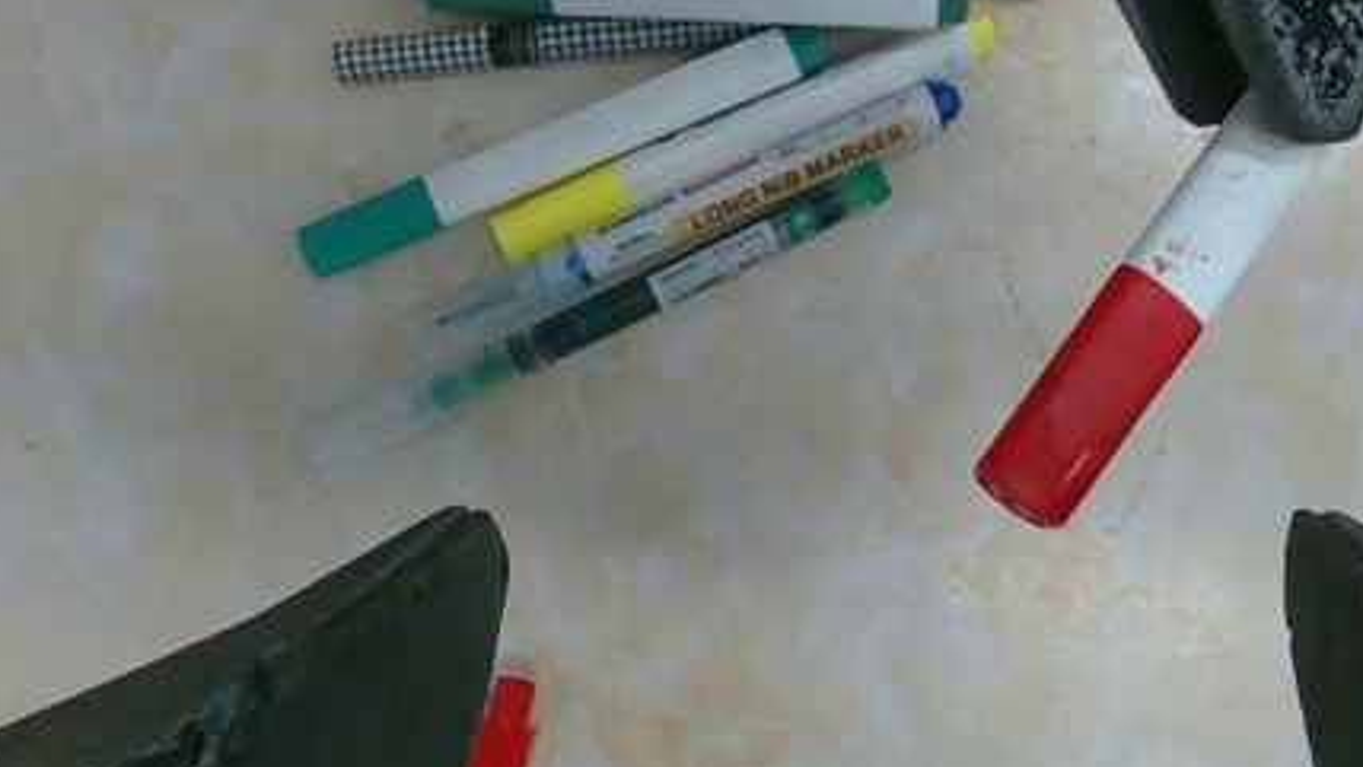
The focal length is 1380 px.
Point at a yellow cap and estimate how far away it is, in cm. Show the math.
Pixel: (562, 211)
Edge pixels: (497, 242), (621, 184)
Apparent size = sqrt((621 - 497)**2 + (242 - 184)**2) = 137 px
Physical size ~ 3.0 cm
Depth = focal length * physical size / apparent size = 1380 * 3.0 / 137 = 30.2 cm
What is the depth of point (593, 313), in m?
0.304
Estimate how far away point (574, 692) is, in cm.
30.4
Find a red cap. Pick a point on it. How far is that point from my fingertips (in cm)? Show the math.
Where the fingertips would meet: pixel (888, 557), depth ~ 14.9 cm
Red cap: pixel (1106, 377), depth ~ 15.7 cm
Ahead = object depth - fingertip depth = 15.7 - 14.9 = 0.8 cm
Right of the fingertips ~ 2.5 cm
Down from the fingertips ~ -1.9 cm
Straight-line distance = sqrt(ahead**2 + right**2 + down**2) = sqrt(0.8**2 + 2.5**2 + (-1.9)**2) = 3.2 cm
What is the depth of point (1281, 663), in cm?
31.7
